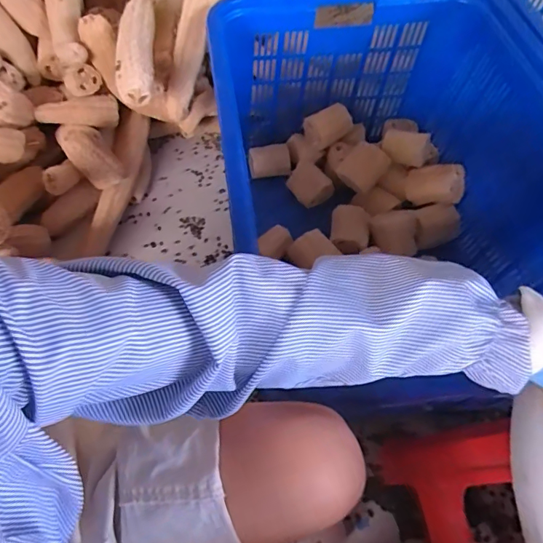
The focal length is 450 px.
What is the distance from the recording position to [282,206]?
1.137 metres

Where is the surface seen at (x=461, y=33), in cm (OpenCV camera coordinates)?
(40.7, -52.4, 102.9)

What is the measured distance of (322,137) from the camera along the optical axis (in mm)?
1081

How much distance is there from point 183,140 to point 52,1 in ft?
1.475

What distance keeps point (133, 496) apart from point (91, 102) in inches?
36.23

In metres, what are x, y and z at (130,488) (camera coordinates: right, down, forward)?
(-0.110, 0.166, 0.344)

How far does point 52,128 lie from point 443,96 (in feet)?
3.108

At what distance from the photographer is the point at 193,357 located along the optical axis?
28.4cm

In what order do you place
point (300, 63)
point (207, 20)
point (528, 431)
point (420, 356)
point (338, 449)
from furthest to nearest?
1. point (300, 63)
2. point (207, 20)
3. point (528, 431)
4. point (338, 449)
5. point (420, 356)

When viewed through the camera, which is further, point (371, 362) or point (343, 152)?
point (343, 152)

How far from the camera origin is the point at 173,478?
0.343 m

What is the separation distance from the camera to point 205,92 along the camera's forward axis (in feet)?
3.624

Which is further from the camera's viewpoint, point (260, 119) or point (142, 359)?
point (260, 119)

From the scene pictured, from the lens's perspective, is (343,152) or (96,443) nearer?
(96,443)

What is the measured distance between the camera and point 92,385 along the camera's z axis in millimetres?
262

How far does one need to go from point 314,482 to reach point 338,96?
0.995 m

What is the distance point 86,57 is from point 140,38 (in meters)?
0.141

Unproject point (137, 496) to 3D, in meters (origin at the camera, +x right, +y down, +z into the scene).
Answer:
(-0.104, 0.170, 0.342)

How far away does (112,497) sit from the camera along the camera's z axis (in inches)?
13.76

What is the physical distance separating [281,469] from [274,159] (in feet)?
2.875

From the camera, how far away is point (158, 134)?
1.201 metres

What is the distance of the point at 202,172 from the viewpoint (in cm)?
116.7

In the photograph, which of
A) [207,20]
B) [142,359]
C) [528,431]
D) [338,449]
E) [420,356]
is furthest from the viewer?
[207,20]
